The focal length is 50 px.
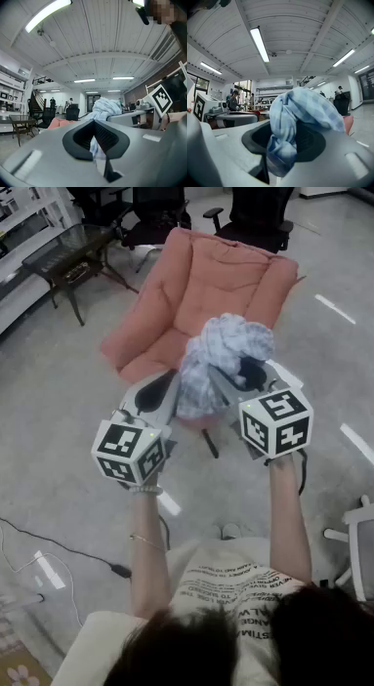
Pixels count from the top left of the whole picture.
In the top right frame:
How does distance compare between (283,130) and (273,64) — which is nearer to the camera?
(283,130)

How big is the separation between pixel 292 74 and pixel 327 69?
8.380ft

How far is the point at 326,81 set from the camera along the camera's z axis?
4.11 metres

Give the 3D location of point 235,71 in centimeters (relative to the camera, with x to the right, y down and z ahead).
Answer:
(-270.5, -129.7, 272.6)

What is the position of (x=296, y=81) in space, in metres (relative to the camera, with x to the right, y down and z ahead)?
(0.889, -0.665, 3.061)

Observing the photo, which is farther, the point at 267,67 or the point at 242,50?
the point at 267,67

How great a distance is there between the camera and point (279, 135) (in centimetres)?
7.0

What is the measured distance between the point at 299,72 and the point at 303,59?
982 millimetres

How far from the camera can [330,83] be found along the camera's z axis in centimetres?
362.5

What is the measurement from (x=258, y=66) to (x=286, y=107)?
3.19 meters

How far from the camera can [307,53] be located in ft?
6.07

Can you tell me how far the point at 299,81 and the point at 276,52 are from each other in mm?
4683

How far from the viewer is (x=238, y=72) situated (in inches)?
112.67

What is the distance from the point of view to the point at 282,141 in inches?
2.70

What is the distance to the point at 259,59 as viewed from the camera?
2018mm

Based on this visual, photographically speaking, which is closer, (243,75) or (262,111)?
(262,111)

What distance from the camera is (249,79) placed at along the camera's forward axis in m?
3.34
